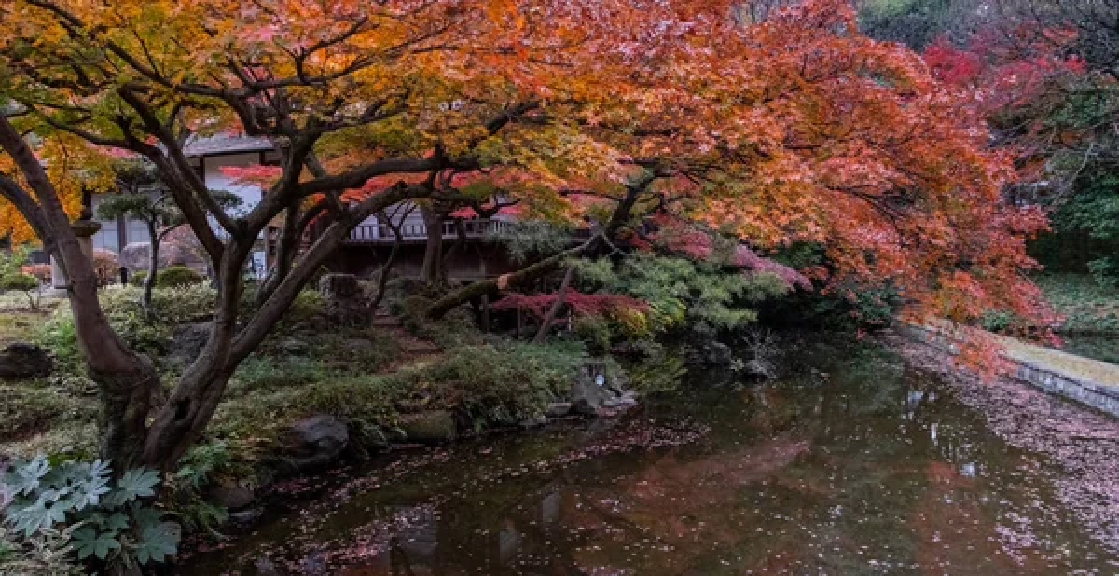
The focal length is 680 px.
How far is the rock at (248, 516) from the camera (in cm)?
622.9
